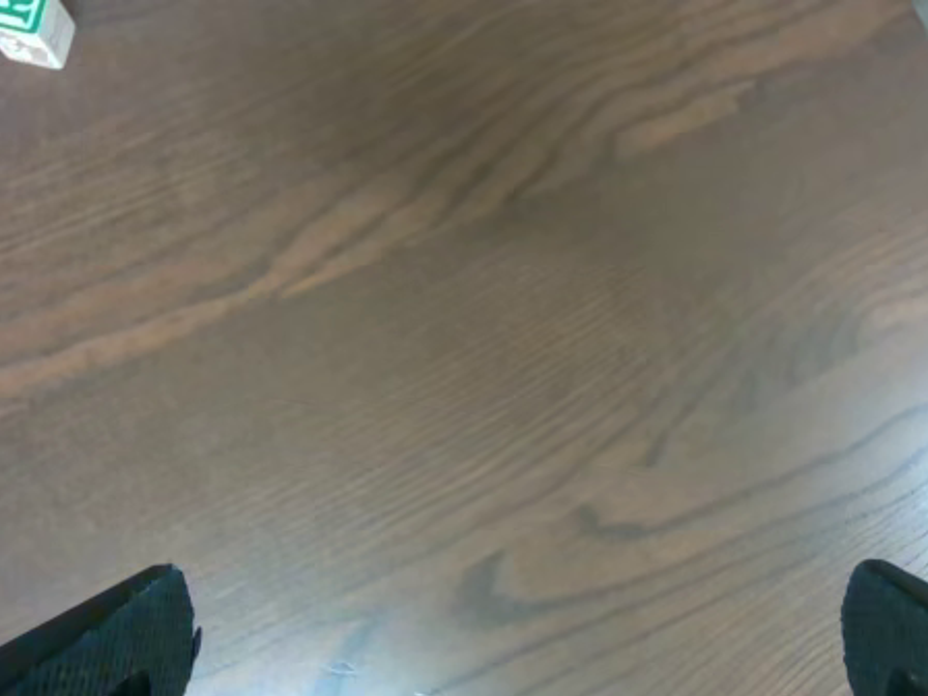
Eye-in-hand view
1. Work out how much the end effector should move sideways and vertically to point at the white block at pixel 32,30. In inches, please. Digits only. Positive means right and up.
-9.8, 3.5
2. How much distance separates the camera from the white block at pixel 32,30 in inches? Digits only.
13.6
